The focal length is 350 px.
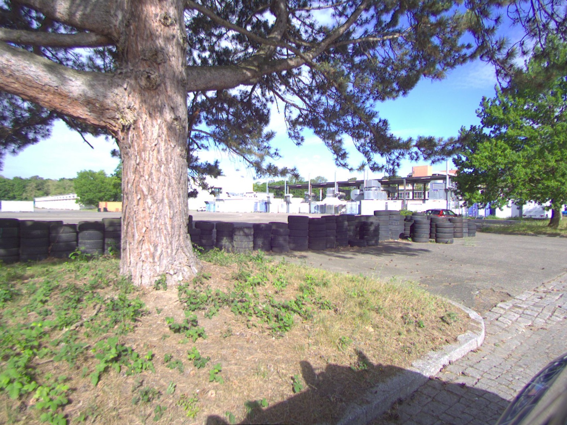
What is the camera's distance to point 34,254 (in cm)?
821

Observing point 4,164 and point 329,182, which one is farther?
point 329,182

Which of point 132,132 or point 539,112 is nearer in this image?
point 132,132

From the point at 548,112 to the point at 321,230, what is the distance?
20097 mm

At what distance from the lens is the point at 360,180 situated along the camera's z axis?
76.7 meters

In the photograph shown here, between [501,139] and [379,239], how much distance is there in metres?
12.9

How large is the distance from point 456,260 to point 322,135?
518 cm

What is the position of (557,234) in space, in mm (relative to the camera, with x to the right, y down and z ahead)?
(15574, 1194, 21323)

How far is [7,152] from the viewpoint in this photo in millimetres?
8185

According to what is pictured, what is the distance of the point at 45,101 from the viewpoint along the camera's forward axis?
4.08 m

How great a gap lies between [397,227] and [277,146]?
994 cm

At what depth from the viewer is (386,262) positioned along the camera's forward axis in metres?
9.54

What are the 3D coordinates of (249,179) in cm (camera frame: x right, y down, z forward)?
(-78, -72, 804)

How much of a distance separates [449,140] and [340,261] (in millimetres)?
4185

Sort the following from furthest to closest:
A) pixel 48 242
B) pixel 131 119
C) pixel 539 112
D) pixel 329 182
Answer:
pixel 329 182 → pixel 539 112 → pixel 48 242 → pixel 131 119

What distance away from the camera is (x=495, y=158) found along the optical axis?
71.6 ft

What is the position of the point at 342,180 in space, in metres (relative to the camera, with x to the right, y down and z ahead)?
(12.63, -6.59, 77.09)

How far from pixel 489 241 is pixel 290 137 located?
10.1m

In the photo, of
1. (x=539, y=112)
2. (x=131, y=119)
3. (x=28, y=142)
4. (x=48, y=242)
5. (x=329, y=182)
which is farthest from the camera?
(x=329, y=182)

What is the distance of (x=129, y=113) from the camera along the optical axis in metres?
4.19

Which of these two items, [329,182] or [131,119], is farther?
[329,182]

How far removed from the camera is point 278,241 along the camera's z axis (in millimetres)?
11320

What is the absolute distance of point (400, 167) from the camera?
981 centimetres
